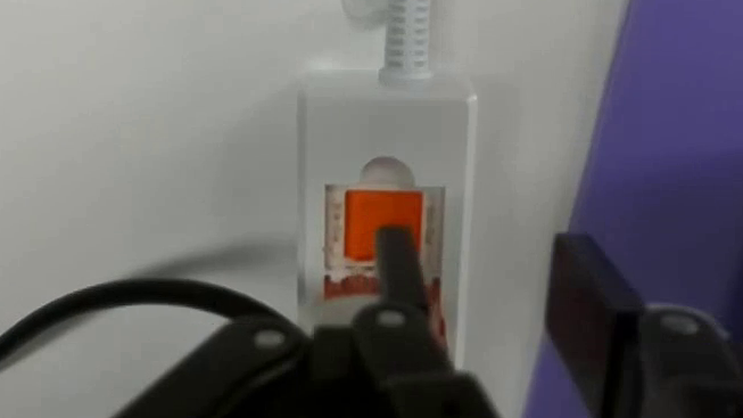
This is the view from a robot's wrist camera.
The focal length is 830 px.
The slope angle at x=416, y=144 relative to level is 1 deg.
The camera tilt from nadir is 16 deg.
